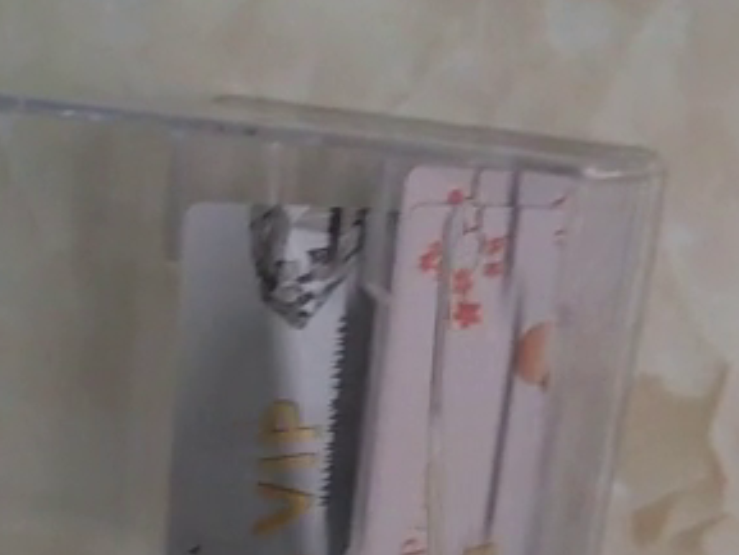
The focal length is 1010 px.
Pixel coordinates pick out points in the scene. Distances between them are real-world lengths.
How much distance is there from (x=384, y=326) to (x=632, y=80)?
0.252 ft

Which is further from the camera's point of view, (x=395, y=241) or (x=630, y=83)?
(x=630, y=83)

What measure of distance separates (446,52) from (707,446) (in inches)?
4.00

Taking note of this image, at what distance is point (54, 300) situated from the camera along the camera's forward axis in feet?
0.78

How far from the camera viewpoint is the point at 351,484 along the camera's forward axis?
19.7 centimetres

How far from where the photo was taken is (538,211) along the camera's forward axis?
0.19m

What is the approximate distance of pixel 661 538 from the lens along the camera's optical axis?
0.723 ft

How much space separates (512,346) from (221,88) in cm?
8.5

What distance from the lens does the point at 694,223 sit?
8.20 inches

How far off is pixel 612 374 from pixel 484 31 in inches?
3.04

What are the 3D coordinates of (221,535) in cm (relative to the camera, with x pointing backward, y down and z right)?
(-18.3, 4.8, -2.7)

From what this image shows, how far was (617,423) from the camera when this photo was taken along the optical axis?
0.22m

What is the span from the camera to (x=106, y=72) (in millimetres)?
226

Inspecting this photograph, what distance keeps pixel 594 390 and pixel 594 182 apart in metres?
0.04

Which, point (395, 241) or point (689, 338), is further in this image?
point (689, 338)

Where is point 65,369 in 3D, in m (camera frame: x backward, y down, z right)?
(-0.239, 0.022, -0.071)

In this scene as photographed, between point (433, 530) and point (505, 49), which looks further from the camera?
point (505, 49)

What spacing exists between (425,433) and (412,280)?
3.0cm

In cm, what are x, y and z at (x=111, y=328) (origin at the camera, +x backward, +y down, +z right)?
(-23.5, 1.2, -5.9)

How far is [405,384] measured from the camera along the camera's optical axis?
179 millimetres

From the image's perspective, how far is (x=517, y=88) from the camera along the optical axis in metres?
0.21
